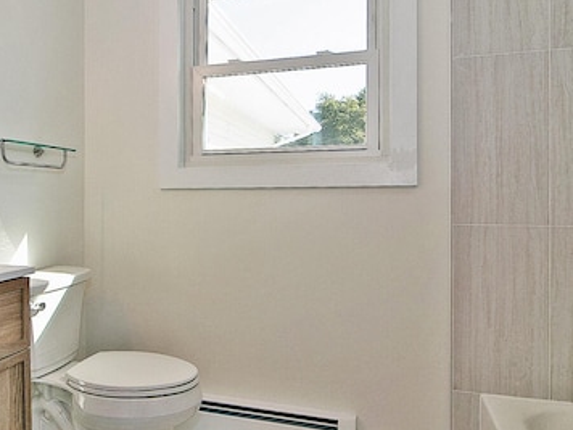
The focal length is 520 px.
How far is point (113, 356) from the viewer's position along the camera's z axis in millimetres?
1986

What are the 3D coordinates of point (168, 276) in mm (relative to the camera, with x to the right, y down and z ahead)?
(-548, 281, 2339)

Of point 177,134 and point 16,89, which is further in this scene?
point 177,134

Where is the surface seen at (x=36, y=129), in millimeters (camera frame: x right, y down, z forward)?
(-1045, -358, 2034)

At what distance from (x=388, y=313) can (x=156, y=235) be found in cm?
105

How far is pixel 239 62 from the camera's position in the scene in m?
2.37

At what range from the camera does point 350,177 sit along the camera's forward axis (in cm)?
216

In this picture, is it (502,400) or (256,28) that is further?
(256,28)

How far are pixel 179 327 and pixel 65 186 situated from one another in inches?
32.8

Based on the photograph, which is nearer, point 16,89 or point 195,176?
point 16,89

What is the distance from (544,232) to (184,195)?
1.40 metres

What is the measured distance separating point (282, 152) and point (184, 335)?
3.08ft

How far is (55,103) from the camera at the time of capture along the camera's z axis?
2.16 meters

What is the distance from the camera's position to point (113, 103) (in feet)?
7.80

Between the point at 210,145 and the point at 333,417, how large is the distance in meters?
1.28

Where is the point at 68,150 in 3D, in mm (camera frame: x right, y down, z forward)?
(-955, -283, 2155)

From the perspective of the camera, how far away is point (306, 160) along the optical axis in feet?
7.52

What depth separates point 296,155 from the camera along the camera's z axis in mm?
2304

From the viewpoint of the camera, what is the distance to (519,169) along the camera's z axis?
204cm

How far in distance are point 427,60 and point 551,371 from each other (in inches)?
47.9

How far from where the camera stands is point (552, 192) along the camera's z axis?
2025mm
